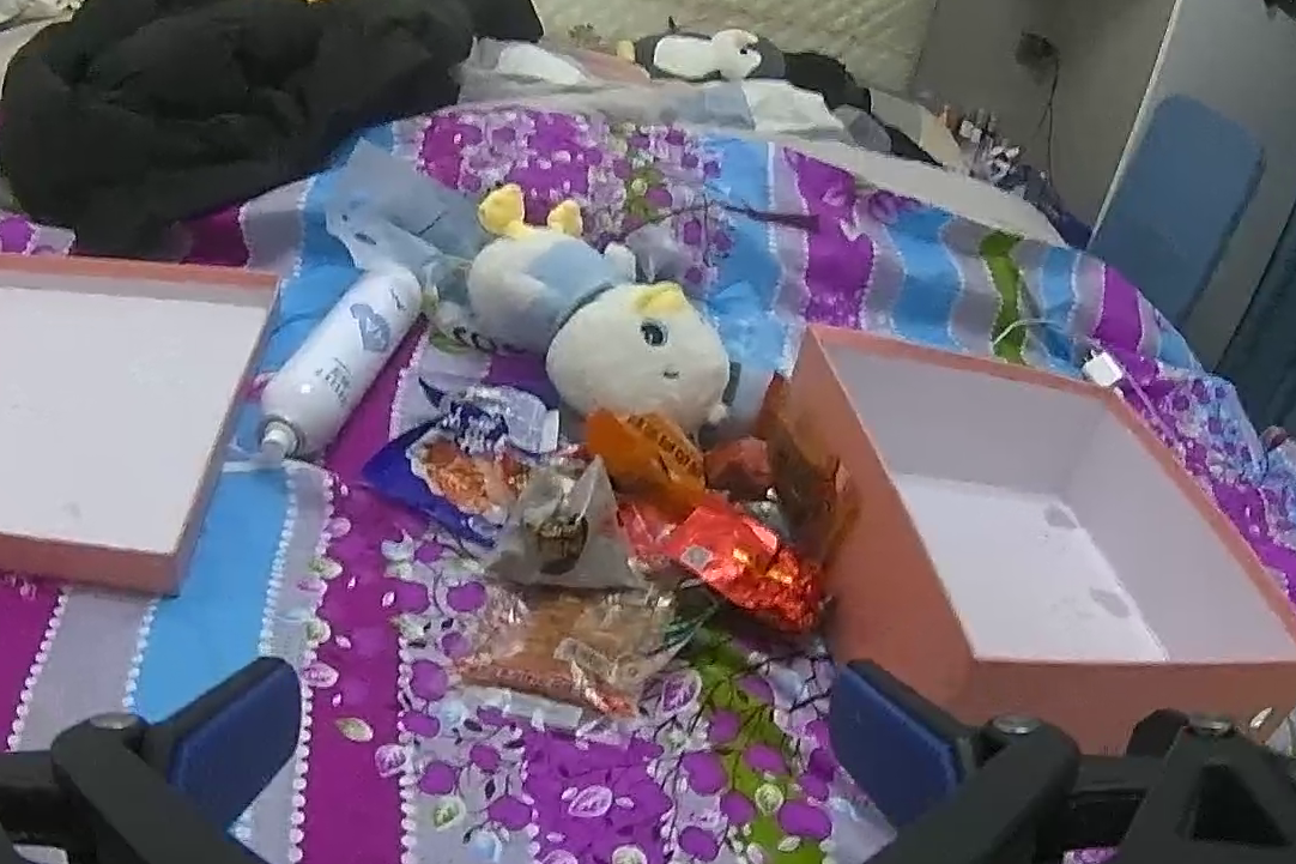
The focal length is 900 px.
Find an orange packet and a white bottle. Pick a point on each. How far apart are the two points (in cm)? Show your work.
Orange packet: pixel (654, 448), depth ≈ 56.2 cm
White bottle: pixel (343, 364), depth ≈ 61.0 cm
Gap across the image ≈ 21.9 cm
Depth gap = 61.0 - 56.2 = 4.8 cm
Straight-line distance = sqrt(gap across the image^2 + depth gap^2) = sqrt(21.9^2 + 4.8^2) = 22.4 cm
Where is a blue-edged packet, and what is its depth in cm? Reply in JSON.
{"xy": [450, 478], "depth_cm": 57.7}
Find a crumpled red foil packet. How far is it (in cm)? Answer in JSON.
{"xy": [738, 568], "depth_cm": 51.0}
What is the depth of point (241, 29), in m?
0.88
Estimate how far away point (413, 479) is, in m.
0.57
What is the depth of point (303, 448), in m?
0.57
